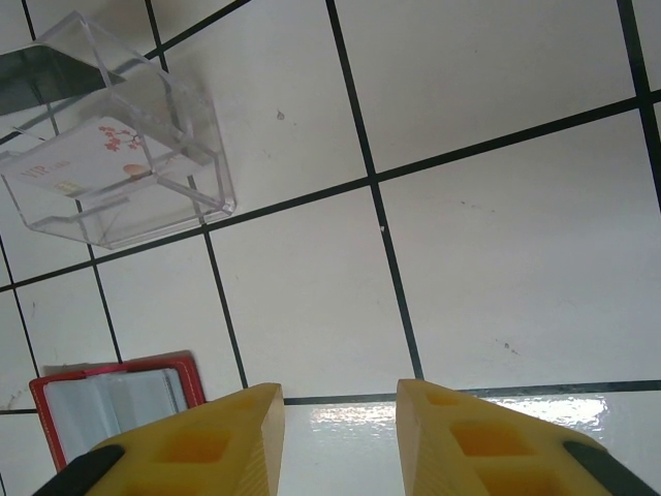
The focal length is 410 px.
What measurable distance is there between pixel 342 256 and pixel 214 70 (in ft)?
0.38

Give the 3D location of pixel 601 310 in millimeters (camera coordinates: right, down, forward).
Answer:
(101, 22, 151)

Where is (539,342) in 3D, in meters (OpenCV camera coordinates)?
(0.083, 0.036, 0.161)

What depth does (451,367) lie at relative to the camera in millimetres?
177

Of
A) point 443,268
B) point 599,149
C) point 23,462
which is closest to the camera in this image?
point 599,149

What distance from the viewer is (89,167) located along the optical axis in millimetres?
202

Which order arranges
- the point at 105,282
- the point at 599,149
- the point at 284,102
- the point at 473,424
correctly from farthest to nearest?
the point at 105,282 → the point at 284,102 → the point at 599,149 → the point at 473,424

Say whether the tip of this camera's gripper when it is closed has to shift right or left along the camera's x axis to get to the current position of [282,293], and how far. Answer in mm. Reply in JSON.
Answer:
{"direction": "left", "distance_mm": 26}

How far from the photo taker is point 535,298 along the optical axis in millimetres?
160

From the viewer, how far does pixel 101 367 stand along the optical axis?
0.911 ft

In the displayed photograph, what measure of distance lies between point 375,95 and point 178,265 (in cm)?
14.5

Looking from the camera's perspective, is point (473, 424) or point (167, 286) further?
point (167, 286)

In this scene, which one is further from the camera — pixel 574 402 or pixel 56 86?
pixel 56 86

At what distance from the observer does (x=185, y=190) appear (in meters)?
0.22

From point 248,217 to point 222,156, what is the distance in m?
0.03

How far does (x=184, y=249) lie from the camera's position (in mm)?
232

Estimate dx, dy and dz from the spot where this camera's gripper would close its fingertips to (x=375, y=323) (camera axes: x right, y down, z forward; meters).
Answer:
(0.019, -0.001, 0.097)

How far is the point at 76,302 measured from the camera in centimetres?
28.1

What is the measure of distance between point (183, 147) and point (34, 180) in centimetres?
8.4

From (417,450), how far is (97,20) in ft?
0.92

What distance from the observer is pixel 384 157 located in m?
0.18

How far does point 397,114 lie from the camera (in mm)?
172

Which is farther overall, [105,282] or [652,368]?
[105,282]

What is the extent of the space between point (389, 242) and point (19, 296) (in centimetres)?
29.7

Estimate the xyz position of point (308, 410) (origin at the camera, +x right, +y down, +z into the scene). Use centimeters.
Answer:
(-1.1, 8.3, 21.2)

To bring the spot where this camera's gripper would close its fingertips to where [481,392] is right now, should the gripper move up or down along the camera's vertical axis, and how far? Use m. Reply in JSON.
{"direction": "down", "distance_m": 0.025}

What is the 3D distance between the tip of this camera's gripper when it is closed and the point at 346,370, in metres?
0.11
